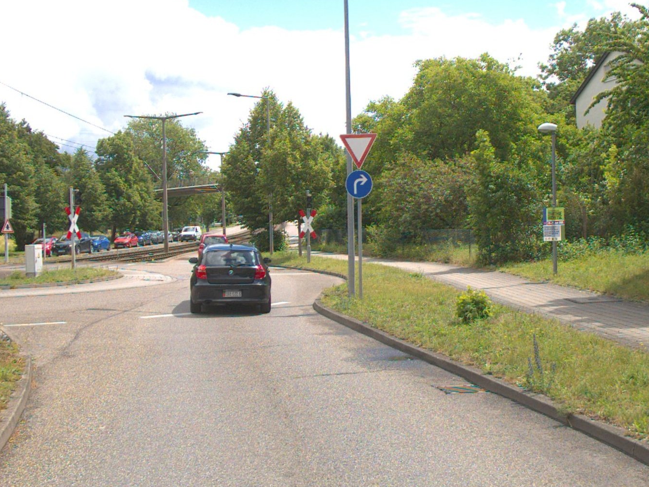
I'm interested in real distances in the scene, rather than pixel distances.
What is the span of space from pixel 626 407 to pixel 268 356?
17.9 ft

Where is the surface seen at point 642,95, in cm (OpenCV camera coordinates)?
(1294, -573, 3147)

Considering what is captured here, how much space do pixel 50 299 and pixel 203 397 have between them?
531 inches

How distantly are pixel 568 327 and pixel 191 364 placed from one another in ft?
17.0

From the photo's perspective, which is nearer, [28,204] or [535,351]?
[535,351]

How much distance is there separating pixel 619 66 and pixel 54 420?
100 ft

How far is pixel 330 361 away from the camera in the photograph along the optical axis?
1021cm

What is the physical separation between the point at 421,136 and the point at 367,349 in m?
34.3

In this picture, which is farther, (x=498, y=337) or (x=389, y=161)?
(x=389, y=161)

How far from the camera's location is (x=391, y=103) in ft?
157

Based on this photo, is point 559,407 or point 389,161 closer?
point 559,407

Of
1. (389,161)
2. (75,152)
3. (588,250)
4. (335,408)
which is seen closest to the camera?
(335,408)

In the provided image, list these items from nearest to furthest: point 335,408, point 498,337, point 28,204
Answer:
1. point 335,408
2. point 498,337
3. point 28,204

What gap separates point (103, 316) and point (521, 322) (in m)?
8.61

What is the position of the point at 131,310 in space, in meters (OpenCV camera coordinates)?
(-4.24, 1.40, 17.22)

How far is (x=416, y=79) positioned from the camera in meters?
46.2

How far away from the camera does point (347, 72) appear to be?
745 inches

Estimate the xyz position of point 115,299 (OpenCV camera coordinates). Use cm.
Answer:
(-541, 137, 2027)

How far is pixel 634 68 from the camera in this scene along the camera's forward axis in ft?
113

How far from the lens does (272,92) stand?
160ft

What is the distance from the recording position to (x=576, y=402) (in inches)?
270

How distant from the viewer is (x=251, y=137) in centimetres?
4771

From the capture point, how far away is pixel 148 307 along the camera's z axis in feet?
58.5
